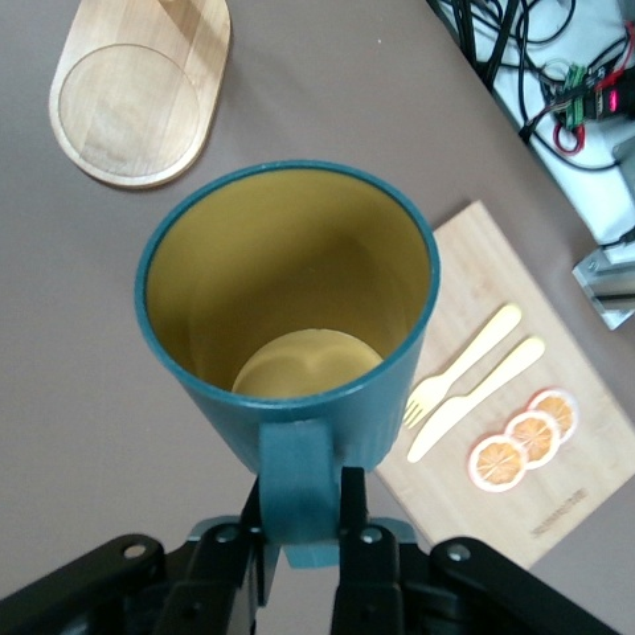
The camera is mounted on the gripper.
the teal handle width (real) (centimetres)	2
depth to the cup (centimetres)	20
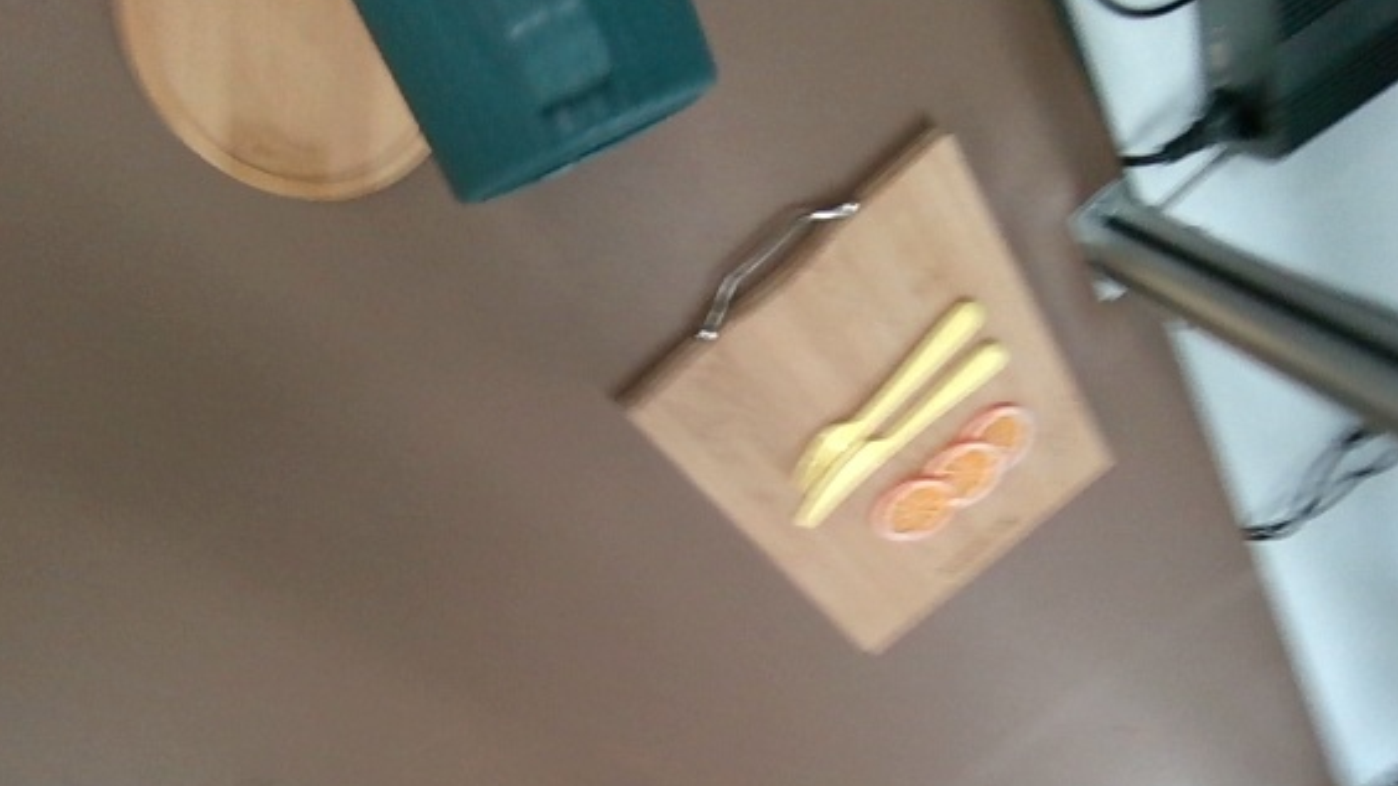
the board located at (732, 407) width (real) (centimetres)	24
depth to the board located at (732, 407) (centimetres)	59
